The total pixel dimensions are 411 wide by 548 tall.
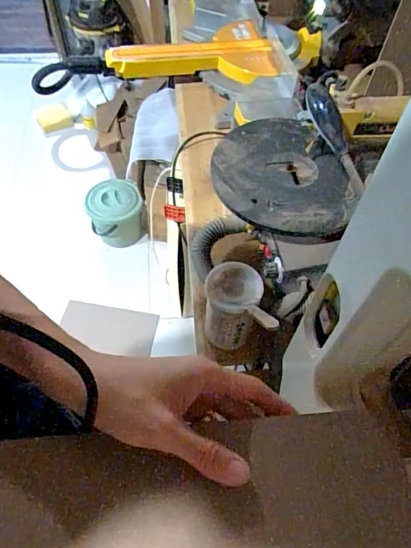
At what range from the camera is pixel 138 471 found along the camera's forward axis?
0.821 ft

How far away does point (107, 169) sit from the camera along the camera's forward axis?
177.8cm

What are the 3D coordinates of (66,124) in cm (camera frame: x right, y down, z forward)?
(-63.0, -67.5, 183.2)

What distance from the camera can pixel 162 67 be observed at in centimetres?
89.3

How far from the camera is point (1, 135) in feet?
6.418

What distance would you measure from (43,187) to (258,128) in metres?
1.510

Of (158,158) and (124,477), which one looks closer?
(124,477)

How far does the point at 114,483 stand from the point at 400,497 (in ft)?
0.592

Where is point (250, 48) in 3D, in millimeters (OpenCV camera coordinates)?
(106, -525, 926)

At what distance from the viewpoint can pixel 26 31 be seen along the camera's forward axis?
6.652ft

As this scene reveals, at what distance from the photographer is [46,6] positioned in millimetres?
1987

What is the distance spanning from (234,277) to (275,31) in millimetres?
706

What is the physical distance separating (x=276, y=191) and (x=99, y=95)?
1.469 m

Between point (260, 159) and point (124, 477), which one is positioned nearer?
point (124, 477)

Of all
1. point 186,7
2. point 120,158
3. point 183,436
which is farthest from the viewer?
point 120,158

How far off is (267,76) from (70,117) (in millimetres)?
1261

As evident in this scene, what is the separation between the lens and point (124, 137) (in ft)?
5.502

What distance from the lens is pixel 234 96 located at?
0.893 m

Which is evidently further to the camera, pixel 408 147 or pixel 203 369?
pixel 203 369

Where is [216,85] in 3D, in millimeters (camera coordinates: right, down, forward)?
(25, -433, 916)

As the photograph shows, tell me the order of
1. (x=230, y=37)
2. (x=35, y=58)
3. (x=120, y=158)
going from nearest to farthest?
(x=230, y=37), (x=120, y=158), (x=35, y=58)

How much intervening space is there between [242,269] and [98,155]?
1.448m

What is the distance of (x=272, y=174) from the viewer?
59.3cm
